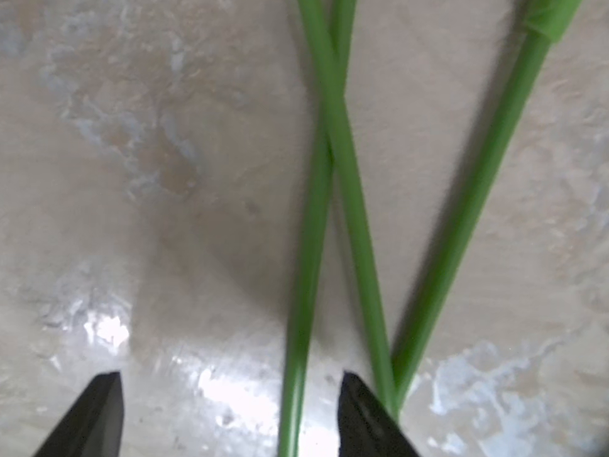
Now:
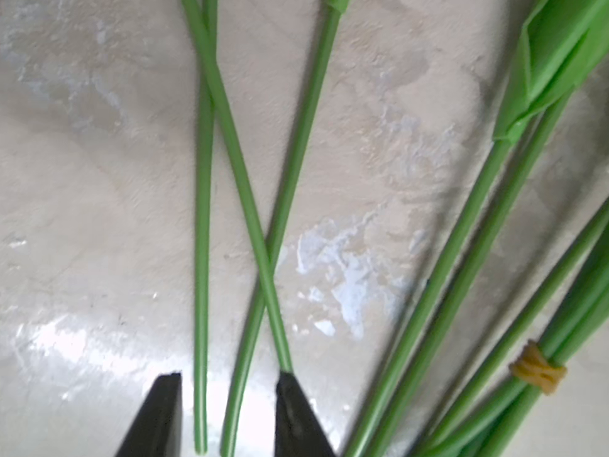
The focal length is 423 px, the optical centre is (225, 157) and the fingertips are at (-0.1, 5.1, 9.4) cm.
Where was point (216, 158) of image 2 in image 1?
[329, 240]
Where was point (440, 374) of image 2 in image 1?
out of view
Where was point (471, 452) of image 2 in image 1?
out of view
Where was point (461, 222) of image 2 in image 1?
out of view
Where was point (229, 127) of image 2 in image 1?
[354, 197]
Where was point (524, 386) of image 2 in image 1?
out of view
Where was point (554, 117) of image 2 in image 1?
out of view
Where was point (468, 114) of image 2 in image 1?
out of view
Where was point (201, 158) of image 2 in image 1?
[306, 239]
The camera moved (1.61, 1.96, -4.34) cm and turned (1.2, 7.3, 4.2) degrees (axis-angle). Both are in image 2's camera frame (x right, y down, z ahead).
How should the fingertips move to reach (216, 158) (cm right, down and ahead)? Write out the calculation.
In image 1: (329, 240)
Lens distortion: small
With the camera's turn undone = (329, 240) rotated by (-1.2, -7.3, -4.2) degrees = (280, 241)
Disparity in y = 241 − 158 = 83 px
Pixels from centre = 241 − 157 = 84 px
Depth = (focal length × move down − pixels from centre × move ahead) / disparity = (423 × 1.96 − 84 × (-4.34)) / 83 = (829.08 − (-364.56)) / 83 = 1193.64 / 83 = 14.4 cm
Right of the camera = (x − centre x) × depth / focal length = (216 − 225) × 14.4 / 423 = -0.3 cm
Down from the camera = (y − centre y) × depth / focal length = (158 − 157) × 14.4 / 423 = 0.0 cm
From the fingertips = (right, down, depth) − fingertips = (-0.3, 0.0, 14.4) − (-0.1, 5.1, 9.4) = (-0.2, -5.1, 5.0) cm
Between the fingers? no
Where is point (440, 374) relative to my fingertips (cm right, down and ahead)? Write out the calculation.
In image 1: out of view, so can't triangulate
Depth by eye ≈ 16.7 cm
Right of the camera ≈ 8.6 cm
Down from the camera ≈ 8.1 cm
From the fingertips = (right, down, depth) − fingertips = (8.6, 8.1, 16.7) − (-0.1, 5.1, 9.4) = (8.7, 3.0, 7.3) cm
Between the fingers? no
